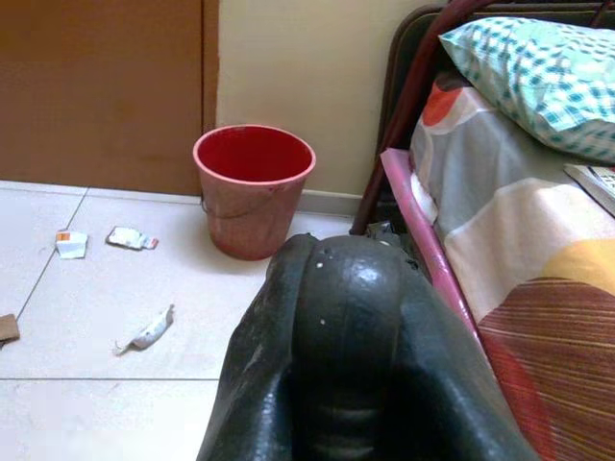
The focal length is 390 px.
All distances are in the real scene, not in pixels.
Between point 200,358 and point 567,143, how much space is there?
78.9 cm

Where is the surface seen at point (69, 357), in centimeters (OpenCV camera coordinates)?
(-50.4, 28.3, 81.5)

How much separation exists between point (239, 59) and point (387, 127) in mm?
405

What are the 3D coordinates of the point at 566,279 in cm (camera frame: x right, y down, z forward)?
(31.3, 7.0, 47.8)

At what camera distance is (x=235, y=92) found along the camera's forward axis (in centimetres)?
101.6

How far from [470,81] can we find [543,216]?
0.356m

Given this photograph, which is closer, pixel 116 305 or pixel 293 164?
pixel 116 305

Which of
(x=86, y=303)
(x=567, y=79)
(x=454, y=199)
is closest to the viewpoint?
(x=567, y=79)

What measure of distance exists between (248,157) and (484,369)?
3.519ft

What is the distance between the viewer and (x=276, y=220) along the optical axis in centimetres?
100.5

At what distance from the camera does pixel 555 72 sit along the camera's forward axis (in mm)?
584

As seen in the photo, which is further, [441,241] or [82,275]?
[82,275]

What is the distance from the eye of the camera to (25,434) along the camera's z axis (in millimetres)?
708

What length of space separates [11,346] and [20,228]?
356 mm

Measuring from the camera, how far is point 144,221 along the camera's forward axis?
1124mm

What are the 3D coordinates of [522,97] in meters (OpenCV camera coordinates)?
(0.328, -0.194, 0.606)

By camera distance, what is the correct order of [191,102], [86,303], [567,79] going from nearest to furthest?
[567,79], [86,303], [191,102]

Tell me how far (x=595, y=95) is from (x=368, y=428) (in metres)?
0.642

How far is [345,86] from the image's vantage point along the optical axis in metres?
1.021

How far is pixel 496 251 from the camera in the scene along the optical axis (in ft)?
1.964

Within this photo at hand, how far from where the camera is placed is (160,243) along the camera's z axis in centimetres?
107.5

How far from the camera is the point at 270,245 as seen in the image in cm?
107.4

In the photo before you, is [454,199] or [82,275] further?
[82,275]
